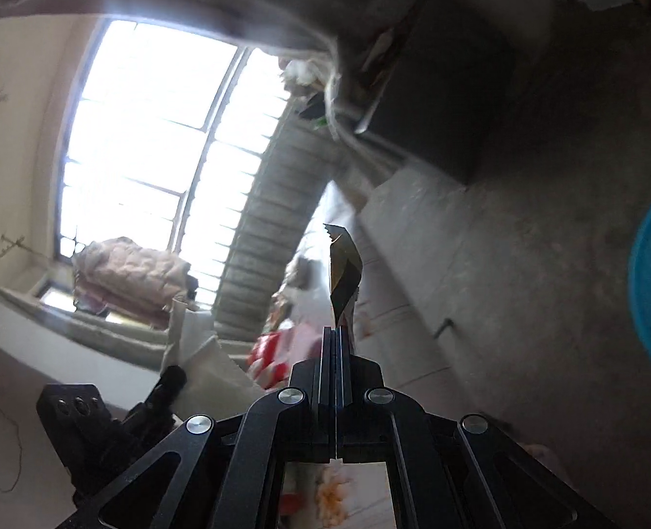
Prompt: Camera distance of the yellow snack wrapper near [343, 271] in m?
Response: about 0.134 m

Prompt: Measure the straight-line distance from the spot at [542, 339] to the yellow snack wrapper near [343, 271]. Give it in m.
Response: about 0.626 m

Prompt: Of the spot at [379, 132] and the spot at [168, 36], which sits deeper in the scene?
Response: the spot at [168, 36]

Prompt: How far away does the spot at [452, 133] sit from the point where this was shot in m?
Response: about 0.794 m

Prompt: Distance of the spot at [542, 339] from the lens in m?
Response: about 0.513 m

